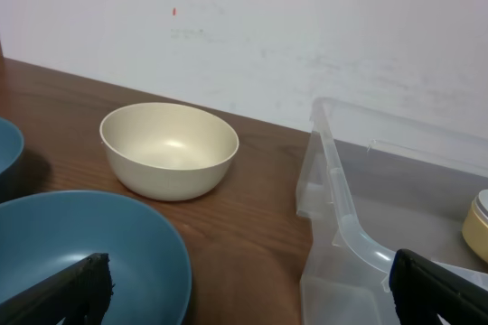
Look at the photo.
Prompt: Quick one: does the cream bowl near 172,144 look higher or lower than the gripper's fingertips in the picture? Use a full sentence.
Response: The cream bowl near 172,144 is higher in the picture.

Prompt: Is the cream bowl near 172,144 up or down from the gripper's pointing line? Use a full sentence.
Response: In the gripper's own frame, pointing straight at the cream bowl near 172,144 requires the gripper to move down.

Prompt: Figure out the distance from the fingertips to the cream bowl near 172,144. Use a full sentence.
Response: The separation between the fingertips and the cream bowl near 172,144 measures 36.5 cm.

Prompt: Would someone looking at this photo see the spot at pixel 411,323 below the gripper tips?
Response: Yes.

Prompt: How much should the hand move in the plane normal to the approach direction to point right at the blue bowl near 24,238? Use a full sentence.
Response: To line the gripper up with the blue bowl near 24,238 in its own frame, it should move 18.2 cm left and 9.0 cm down.

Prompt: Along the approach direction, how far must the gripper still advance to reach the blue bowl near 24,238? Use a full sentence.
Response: Measured along the approach axis, the fingertips are short of the blue bowl near 24,238 by 11.7 cm.

